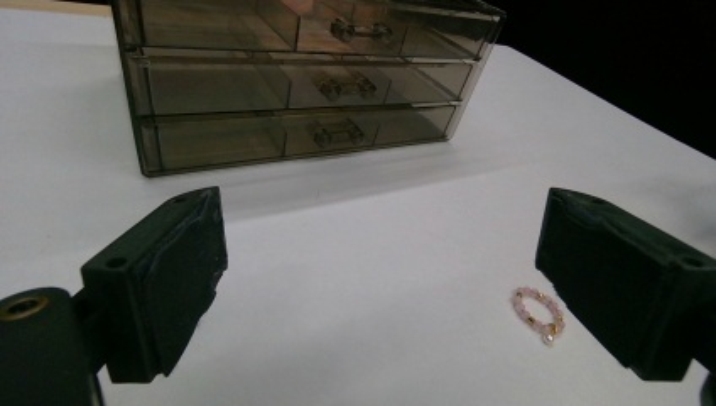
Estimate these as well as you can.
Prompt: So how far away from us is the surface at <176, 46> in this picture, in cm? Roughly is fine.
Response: about 17 cm

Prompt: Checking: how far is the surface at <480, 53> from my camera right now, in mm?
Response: about 266 mm

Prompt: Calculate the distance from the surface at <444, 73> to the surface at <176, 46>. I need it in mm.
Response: about 175 mm

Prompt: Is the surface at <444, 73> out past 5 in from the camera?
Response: yes

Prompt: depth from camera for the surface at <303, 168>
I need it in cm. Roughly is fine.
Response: about 24 cm

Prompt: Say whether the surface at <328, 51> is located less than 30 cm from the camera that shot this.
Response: yes

